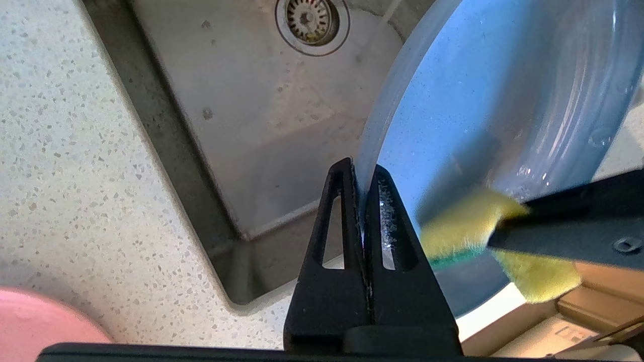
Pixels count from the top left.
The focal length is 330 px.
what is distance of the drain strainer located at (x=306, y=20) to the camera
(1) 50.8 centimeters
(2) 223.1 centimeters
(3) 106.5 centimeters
(1)
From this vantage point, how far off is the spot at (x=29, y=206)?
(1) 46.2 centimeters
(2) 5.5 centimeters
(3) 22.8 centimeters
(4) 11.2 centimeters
(3)
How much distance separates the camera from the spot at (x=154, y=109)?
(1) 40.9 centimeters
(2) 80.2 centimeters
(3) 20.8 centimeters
(1)
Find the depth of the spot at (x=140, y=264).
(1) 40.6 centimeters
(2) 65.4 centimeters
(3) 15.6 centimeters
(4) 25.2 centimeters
(4)
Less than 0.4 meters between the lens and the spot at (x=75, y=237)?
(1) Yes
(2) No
(1)
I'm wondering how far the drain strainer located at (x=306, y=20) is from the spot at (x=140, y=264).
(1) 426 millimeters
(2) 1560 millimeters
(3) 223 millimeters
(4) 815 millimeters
(1)
